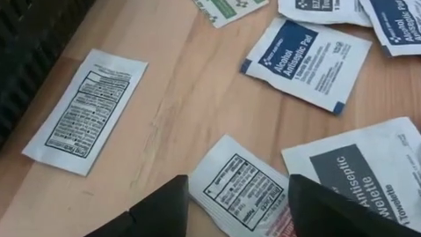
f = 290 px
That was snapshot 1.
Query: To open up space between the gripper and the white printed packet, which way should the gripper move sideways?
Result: left
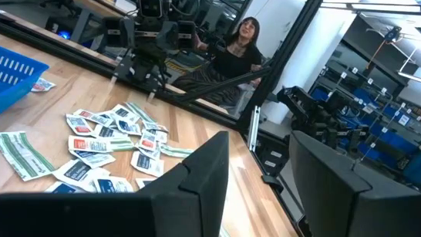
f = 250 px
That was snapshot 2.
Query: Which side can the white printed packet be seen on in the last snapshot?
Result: left
